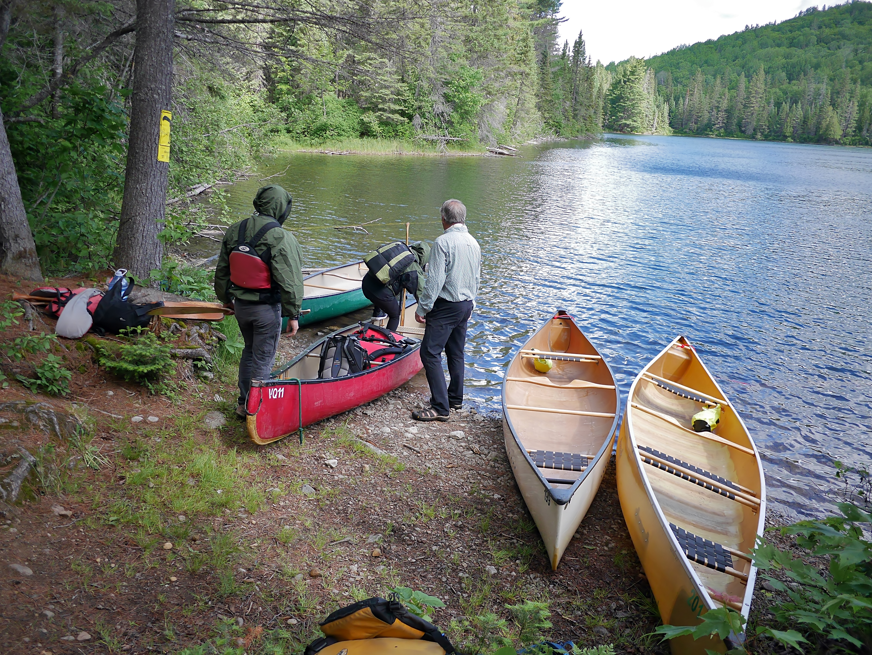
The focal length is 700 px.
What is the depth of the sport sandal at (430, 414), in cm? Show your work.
Opposite edges: (411, 414), (448, 415)
Real size ≈ 30.3 cm
Apparent size = sqrt((448 - 411)^2 + (415 - 414)^2) = 37 px
Distance from the camera = focal length * real size / apparent size = 700 * 30.3 / 37 = 573.2 cm
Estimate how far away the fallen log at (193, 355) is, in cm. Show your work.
Opposite edges: (169, 351), (211, 358)
Real size ≈ 27.0 cm
Apparent size = sqrt((211 - 169)^2 + (358 - 351)^2) = 43 px
Distance from the camera = focal length * real size / apparent size = 700 * 27.0 / 43 = 439.5 cm
